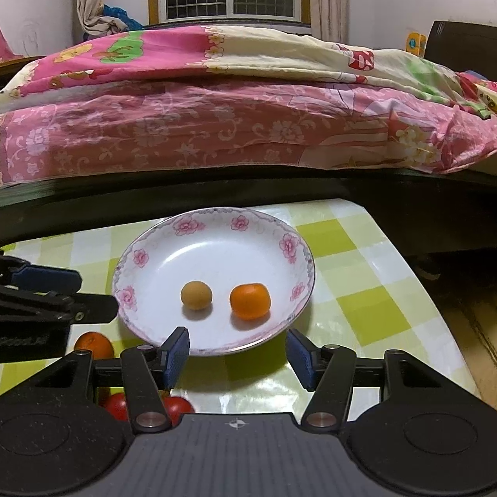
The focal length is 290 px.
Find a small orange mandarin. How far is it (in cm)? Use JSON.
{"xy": [251, 301], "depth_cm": 23.0}
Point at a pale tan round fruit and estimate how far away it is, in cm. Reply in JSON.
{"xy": [196, 296], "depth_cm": 24.2}
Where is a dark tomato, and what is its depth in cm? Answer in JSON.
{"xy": [115, 405], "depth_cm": 16.9}
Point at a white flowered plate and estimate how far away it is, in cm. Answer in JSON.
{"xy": [224, 248], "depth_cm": 31.0}
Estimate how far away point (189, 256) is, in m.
0.304
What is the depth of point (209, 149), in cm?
33.4
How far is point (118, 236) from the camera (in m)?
0.336
